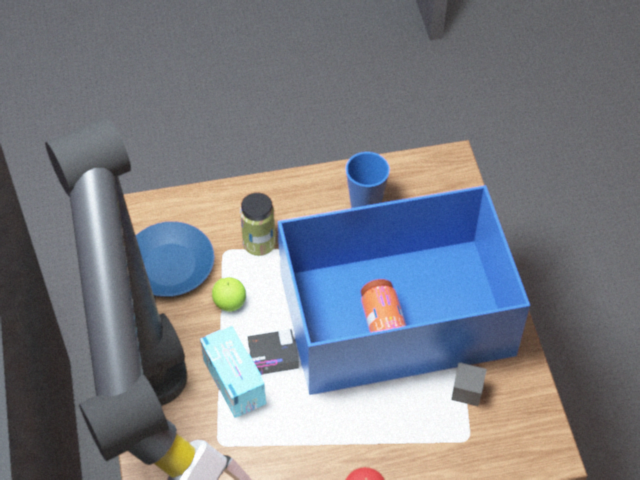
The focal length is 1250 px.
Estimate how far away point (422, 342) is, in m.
2.129
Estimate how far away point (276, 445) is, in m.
2.141
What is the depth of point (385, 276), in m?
2.337
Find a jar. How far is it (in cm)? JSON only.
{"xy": [258, 224], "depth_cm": 227.6}
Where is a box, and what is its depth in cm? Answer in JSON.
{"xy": [233, 371], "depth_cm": 213.6}
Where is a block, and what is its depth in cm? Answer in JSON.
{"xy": [468, 384], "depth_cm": 215.4}
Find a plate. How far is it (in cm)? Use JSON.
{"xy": [175, 257], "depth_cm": 235.9}
